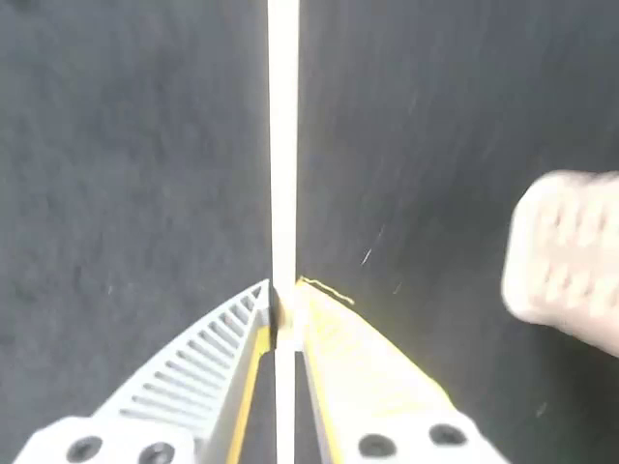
1. Pixel (493, 230) — depth?
A) 9.6cm
B) 15.2cm
C) 24.0cm
C) 24.0cm
2. Pixel (574, 240) — depth?
A) 38.8cm
B) 20.5cm
B) 20.5cm
3. Pixel (470, 296) — depth?
A) 11.6cm
B) 24.2cm
B) 24.2cm
4. Pixel (246, 24) — depth?
A) 47.5cm
B) 23.6cm
B) 23.6cm
5. Pixel (190, 198) — depth?
A) 11.8cm
B) 24.4cm
B) 24.4cm
6. Pixel (404, 79) — depth?
A) 23.6cm
B) 16.5cm
C) 11.5cm
D) 8.0cm
A) 23.6cm
7. distance from camera to pixel (70, 49)?
A) 14.9cm
B) 38.7cm
C) 24.0cm
D) 62.5cm
C) 24.0cm
